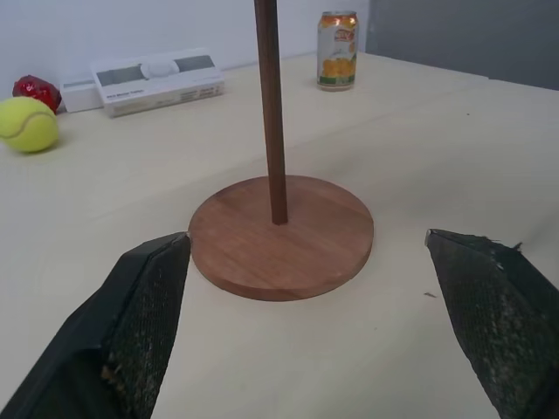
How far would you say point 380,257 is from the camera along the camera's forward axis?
241 millimetres

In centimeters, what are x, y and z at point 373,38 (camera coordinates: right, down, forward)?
(24.3, -45.7, 91.0)

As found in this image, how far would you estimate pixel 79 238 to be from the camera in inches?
10.60

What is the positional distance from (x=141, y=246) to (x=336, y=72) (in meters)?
0.541

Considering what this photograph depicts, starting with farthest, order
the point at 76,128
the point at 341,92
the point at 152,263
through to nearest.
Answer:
the point at 341,92 → the point at 76,128 → the point at 152,263

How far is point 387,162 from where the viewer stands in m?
0.355

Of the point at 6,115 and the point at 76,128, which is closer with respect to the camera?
the point at 6,115

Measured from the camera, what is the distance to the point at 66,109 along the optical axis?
1.711ft

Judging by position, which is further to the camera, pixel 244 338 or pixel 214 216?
pixel 214 216

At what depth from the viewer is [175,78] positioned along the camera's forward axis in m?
0.536

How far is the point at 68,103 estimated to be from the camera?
1.702ft

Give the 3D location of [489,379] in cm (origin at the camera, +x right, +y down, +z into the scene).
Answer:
(4.4, 3.6, 7.3)

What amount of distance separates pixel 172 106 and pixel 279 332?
446mm

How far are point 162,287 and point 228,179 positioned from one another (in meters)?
0.264

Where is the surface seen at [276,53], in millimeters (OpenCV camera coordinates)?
(-3, -87, 190)

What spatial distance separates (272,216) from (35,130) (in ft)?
1.036

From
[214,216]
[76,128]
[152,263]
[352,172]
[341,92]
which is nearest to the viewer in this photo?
[152,263]

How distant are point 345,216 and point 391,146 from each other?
0.166m

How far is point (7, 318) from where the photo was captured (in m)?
0.208

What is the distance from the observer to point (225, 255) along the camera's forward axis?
0.759 feet

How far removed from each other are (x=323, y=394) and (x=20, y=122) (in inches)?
16.43

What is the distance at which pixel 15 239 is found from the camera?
0.272 metres

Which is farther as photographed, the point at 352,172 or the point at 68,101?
the point at 68,101
